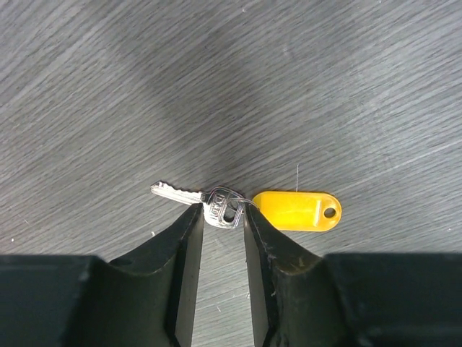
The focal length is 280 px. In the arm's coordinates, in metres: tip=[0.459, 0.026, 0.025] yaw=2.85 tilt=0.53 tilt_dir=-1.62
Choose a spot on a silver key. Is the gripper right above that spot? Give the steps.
Silver key: pixel (224, 204)
Spot straight below the gripper: (225, 203)
Error right in the picture ≈ -0.001 m
Error up in the picture ≈ -0.001 m
Picture right, in the arm's axes = (cos(yaw), sin(yaw)) = (cos(2.85), sin(2.85)) = (-0.958, 0.287)
Picture up, in the arm's axes = (-sin(yaw), cos(yaw)) = (-0.287, -0.958)
Move = error right · picture right + error up · picture up = -0.001 · (-0.958, 0.287) + (-0.001) · (-0.287, -0.958) = (0.001, 0.001) m
Goal = tip + move = (0.459, 0.026) + (0.001, 0.001) = (0.460, 0.027) m
Distance to move = √(0.001² + 0.001²) = 0.001 m
Lined up (within 0.02 m)? 0.001 < 0.02, so yes
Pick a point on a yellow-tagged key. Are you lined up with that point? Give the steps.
Yellow-tagged key: pixel (297, 211)
Spot straight below the gripper: (225, 203)
Error right in the picture ≈ 0.039 m
Error up in the picture ≈ -0.002 m
Picture right, in the arm's axes = (cos(yaw), sin(yaw)) = (cos(2.85), sin(2.85)) = (-0.958, 0.287)
Picture up, in the arm's axes = (-sin(yaw), cos(yaw)) = (-0.287, -0.958)
Move = error right · picture right + error up · picture up = 0.039 · (-0.958, 0.287) + (-0.002) · (-0.287, -0.958) = (-0.037, 0.013) m
Goal = tip + move = (0.459, 0.026) + (-0.037, 0.013) = (0.422, 0.039) m
Distance to move = √((-0.037)² + 0.013²) = 0.039 m
Lined up (within 0.02 m)? 0.039 ≥ 0.02, so no
